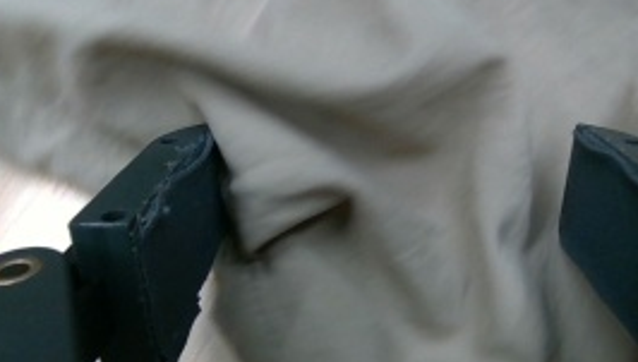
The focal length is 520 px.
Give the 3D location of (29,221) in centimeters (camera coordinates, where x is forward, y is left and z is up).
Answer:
(10.1, 5.4, -0.8)

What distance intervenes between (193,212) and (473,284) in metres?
0.050

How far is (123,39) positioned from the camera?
10.8cm

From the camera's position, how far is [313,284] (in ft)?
0.312

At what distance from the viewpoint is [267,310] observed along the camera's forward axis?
9.4 cm

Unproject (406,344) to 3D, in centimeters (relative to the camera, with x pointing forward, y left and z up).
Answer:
(9.1, -1.6, -2.9)

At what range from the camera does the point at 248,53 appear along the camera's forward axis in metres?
0.107

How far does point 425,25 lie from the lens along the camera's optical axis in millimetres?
106

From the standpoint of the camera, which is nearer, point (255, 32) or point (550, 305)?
point (550, 305)

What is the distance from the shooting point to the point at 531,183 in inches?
3.88

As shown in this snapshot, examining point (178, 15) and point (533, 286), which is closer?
point (533, 286)

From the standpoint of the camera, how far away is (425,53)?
103 mm

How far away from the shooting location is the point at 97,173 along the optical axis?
0.104 metres

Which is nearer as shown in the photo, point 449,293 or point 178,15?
point 449,293

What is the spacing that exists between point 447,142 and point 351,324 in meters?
0.040

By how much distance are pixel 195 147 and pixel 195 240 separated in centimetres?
1.7

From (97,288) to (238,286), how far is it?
2.9cm

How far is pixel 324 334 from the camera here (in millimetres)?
92

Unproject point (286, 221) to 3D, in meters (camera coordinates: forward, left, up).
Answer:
(0.097, 0.006, -0.007)

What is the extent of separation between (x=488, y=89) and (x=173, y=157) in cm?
6.3
